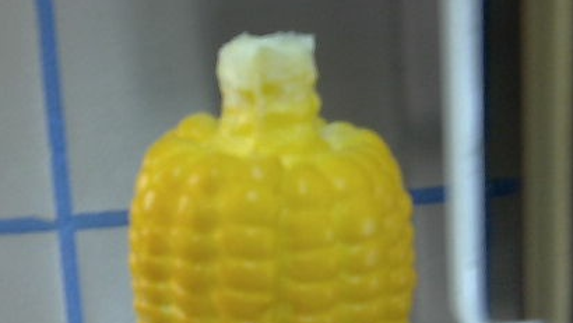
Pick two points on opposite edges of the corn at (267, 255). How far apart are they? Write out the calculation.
True size ≈ 4.7 cm
Edge pixels: (130, 255), (412, 255)
Apparent size = 412 − 130 = 282 px
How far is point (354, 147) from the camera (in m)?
0.107
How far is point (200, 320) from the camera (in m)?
0.103
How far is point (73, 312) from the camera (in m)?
0.388
